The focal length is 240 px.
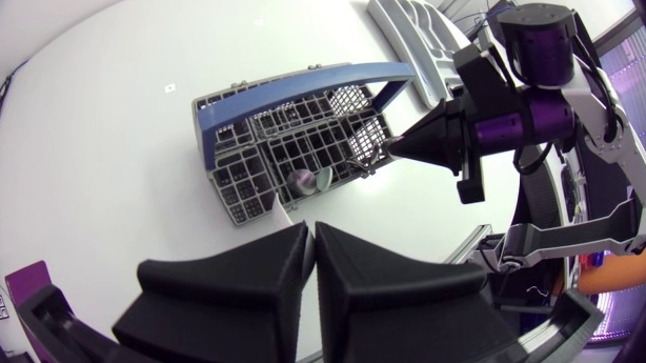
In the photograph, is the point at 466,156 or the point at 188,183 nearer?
the point at 466,156

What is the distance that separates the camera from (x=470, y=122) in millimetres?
174

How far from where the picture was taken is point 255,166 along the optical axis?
23.4 cm

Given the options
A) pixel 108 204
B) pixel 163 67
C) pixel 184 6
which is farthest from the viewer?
pixel 184 6

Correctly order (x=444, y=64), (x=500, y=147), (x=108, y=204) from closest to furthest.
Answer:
(x=500, y=147)
(x=108, y=204)
(x=444, y=64)

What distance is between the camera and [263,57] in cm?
39.5

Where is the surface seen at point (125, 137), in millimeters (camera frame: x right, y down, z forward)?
(-322, -67, 287)

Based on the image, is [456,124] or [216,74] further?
[216,74]

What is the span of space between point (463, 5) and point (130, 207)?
1.173 meters

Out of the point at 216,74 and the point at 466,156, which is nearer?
the point at 466,156

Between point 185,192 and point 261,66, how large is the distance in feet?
0.844

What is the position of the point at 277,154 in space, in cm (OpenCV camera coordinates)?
(-4.9, -2.9, 25.2)

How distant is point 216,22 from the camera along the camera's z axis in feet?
1.243

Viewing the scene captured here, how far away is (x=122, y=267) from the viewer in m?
0.250

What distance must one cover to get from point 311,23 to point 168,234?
505mm

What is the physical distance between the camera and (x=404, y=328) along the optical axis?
0.036m

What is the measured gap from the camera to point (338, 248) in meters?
0.072

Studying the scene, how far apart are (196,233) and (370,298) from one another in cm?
33.2

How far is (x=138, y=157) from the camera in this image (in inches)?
11.48

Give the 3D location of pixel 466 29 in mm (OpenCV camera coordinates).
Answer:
(945, -946, 1096)

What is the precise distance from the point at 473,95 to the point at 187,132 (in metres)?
0.377

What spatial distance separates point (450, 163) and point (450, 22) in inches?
34.74

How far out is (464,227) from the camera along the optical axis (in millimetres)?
470
